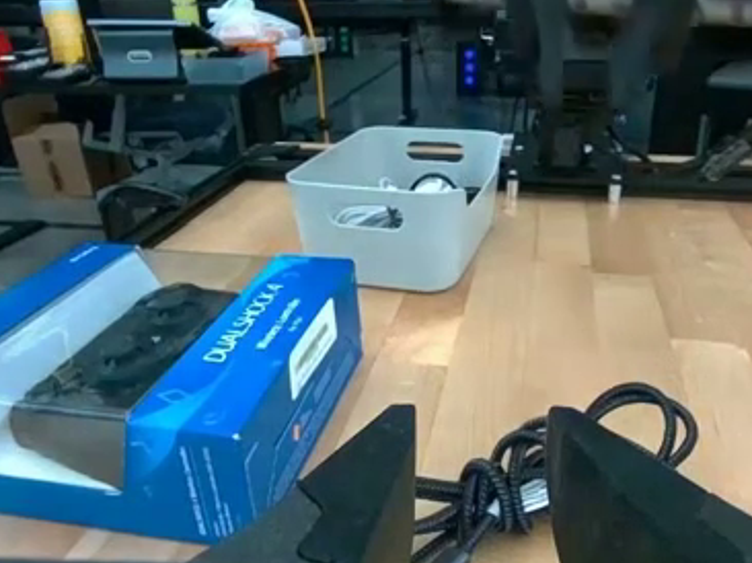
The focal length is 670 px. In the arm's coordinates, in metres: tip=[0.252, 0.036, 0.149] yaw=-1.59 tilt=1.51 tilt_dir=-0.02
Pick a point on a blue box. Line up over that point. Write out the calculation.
Blue box: pixel (220, 428)
Where the gripper would land: below the picture
Offset right in the picture ~ -0.092 m
Offset up in the picture ~ 0.138 m
Picture right, in the arm's axes = (cos(yaw), sin(yaw)) = (cos(-1.59), sin(-1.59)) = (-0.019, -1.000)
Picture up, in the arm's axes = (-sin(yaw), cos(yaw)) = (1.000, -0.019)
Move = offset right * picture right + offset up * picture up = -0.092 * (-0.019, -1.000) + 0.138 * (1.000, -0.019) = (0.140, 0.089) m
Goal = tip + move = (0.252, 0.036) + (0.140, 0.089) = (0.392, 0.125) m
Distance to move = sqrt(0.140**2 + 0.089**2) = 0.166 m
Lined up before moving (within 0.02 m)? 0.166 >= 0.02, so no
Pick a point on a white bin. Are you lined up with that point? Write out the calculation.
White bin: pixel (418, 255)
Where the gripper would land: below the picture
Offset right in the picture ~ -0.012 m
Offset up in the picture ~ 0.383 m
Picture right, in the arm's axes = (cos(yaw), sin(yaw)) = (cos(-1.59), sin(-1.59)) = (-0.019, -1.000)
Picture up, in the arm's axes = (-sin(yaw), cos(yaw)) = (1.000, -0.019)
Move = offset right * picture right + offset up * picture up = -0.012 * (-0.019, -1.000) + 0.383 * (1.000, -0.019) = (0.383, 0.005) m
Goal = tip + move = (0.252, 0.036) + (0.383, 0.005) = (0.635, 0.041) m
Distance to move = sqrt(0.383**2 + 0.005**2) = 0.383 m
Lined up (within 0.02 m)? 0.383 >= 0.02, so no
